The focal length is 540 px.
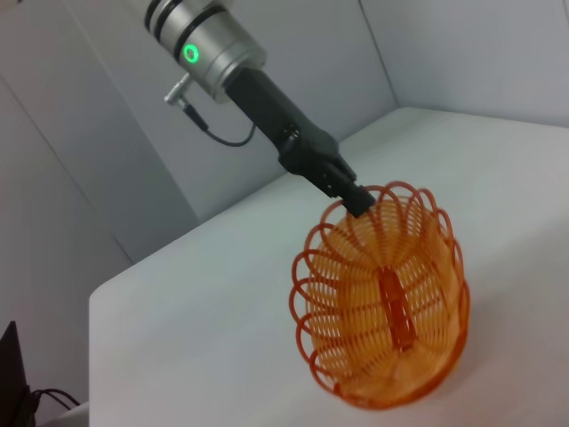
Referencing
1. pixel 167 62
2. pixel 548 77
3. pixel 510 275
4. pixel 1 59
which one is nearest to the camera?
pixel 510 275

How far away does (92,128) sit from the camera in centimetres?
112.8

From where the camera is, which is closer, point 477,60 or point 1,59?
point 477,60

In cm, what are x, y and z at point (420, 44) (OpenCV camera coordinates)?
(19.7, -25.9, 82.3)

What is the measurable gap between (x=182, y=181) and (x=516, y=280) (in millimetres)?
599

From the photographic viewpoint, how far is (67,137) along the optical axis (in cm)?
112.0

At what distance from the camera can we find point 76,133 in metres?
1.122

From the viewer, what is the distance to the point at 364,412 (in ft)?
1.281

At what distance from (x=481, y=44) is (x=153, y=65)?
48.0cm

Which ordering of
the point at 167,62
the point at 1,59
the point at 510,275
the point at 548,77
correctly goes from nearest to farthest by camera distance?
the point at 510,275 < the point at 548,77 < the point at 167,62 < the point at 1,59

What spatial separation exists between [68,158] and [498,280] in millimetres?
948

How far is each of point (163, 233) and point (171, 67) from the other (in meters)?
0.494

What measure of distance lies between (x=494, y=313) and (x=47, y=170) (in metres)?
0.991

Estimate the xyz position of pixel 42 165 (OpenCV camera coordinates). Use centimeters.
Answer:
(-51.5, -10.3, 112.7)

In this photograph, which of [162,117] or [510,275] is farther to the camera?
[162,117]

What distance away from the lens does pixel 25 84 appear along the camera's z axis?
106.8 cm

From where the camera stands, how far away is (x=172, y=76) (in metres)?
0.854

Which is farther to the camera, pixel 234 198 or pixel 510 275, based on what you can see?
pixel 234 198

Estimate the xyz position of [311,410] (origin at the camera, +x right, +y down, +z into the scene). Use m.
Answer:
(0.016, 0.150, 0.415)

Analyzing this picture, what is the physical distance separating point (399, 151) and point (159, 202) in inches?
24.90

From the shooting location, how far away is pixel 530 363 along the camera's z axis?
363 millimetres

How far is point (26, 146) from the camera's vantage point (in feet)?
3.627

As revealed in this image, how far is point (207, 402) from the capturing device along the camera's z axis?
48.2cm
